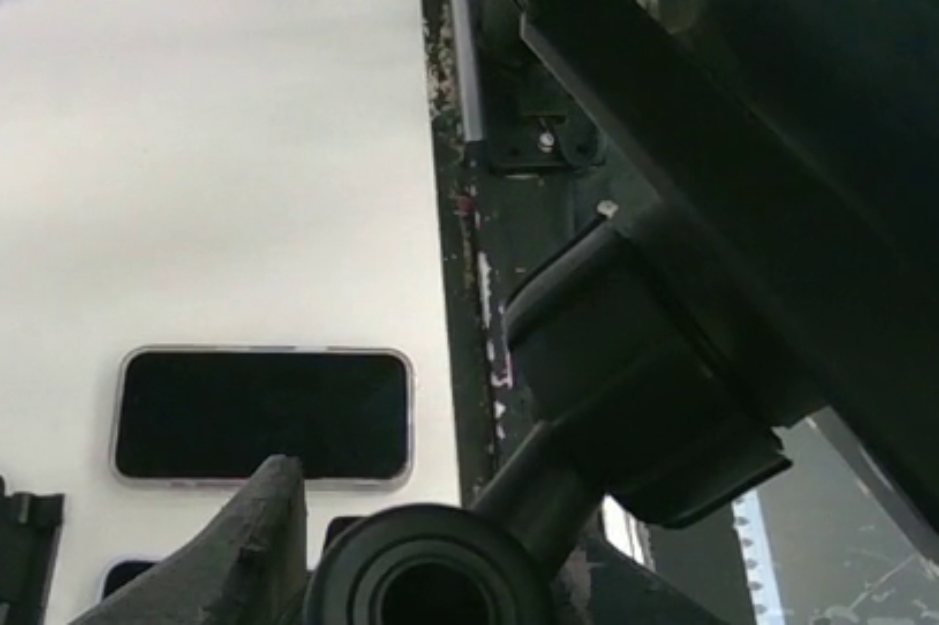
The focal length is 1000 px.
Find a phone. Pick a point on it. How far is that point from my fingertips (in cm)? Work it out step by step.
Where the fingertips would meet: pixel (399, 478), depth ≈ 14.9 cm
Phone: pixel (222, 407), depth ≈ 50.7 cm
Forward = object depth - fingertip depth = 50.7 - 14.9 = 35.8 cm
Right of the fingertips ≈ -9.4 cm
Down from the fingertips ≈ 0.9 cm
Straight-line distance = sqrt(forward^2 + right^2 + down^2) = sqrt(35.8^2 + (-9.4)^2 + 0.9^2) = 37.0 cm
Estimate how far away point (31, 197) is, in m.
0.569
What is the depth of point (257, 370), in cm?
51.6
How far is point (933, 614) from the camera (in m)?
0.471
